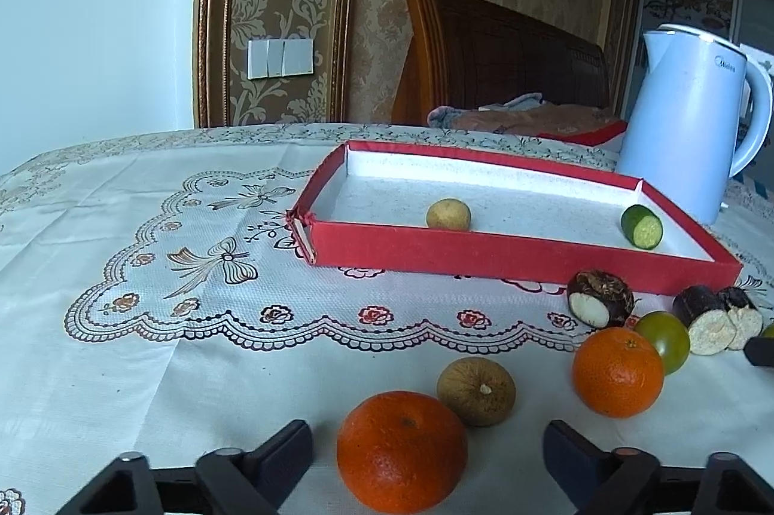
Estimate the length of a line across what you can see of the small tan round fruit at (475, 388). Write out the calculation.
True size ≈ 3.1 cm
Edge pixels: (450, 364), (506, 417)
Size in the image = √((506 − 450)² + (417 − 364)²) = 77 px
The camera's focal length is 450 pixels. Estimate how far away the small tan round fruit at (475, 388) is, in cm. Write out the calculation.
Depth = focal length × true size ÷ size in the image = 450 × 3.1 ÷ 77 = 18.1 cm
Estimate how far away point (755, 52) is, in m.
2.301
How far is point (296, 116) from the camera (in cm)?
96.5
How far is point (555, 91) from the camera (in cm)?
181.3
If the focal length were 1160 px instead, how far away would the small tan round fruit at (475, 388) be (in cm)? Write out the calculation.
Depth = focal length × true size ÷ size in the image = 1160 × 3.1 ÷ 77 = 46.7 cm
